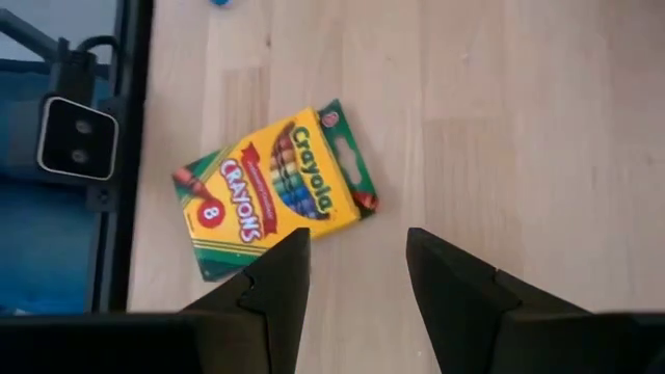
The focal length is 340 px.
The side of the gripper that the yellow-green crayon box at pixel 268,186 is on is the left.
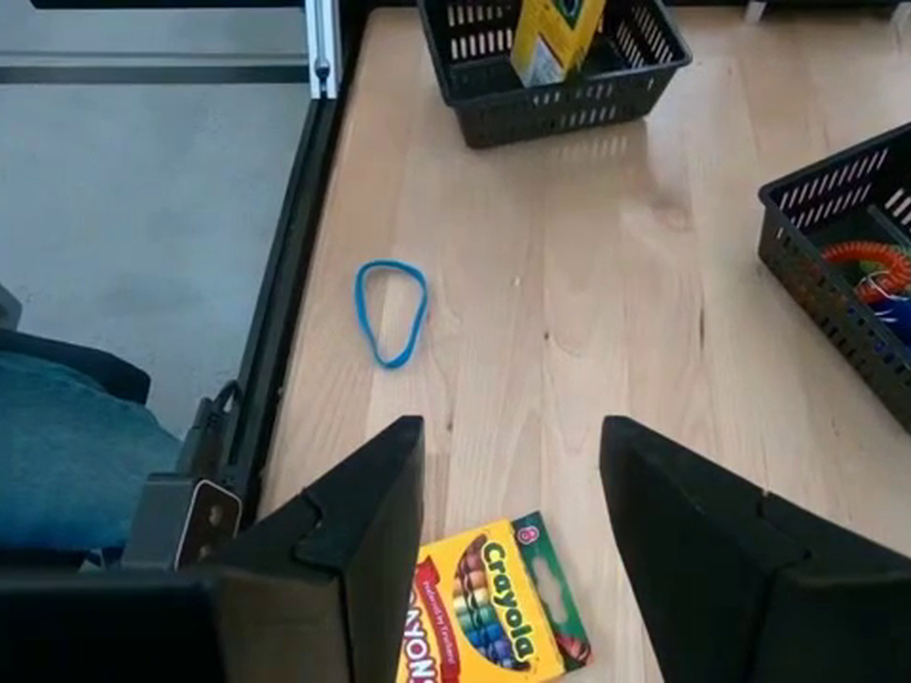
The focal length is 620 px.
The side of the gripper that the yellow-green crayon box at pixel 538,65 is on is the right.
